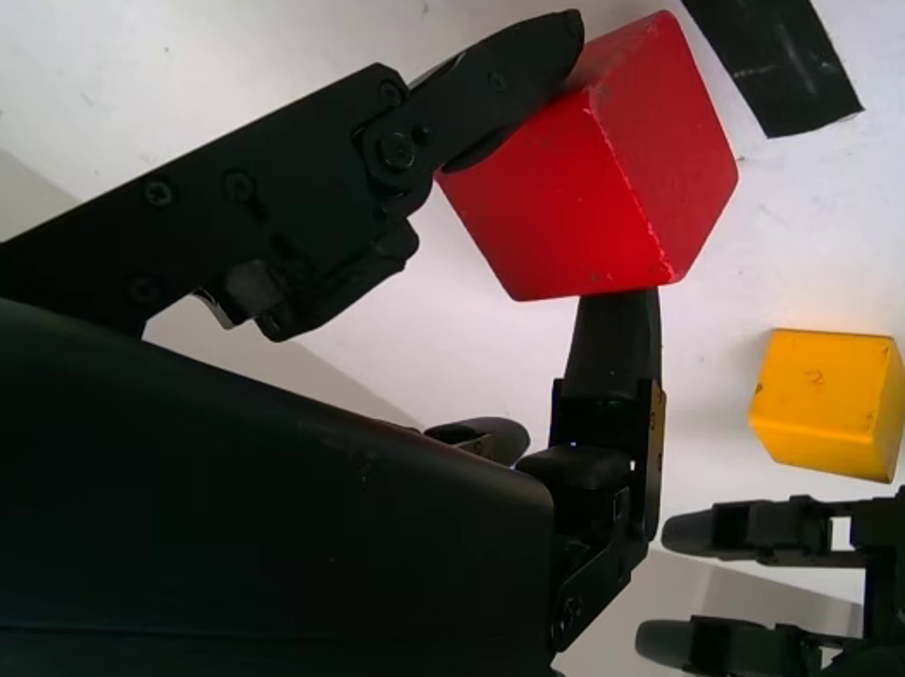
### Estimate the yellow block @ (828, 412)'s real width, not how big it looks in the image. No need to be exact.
6 centimeters.

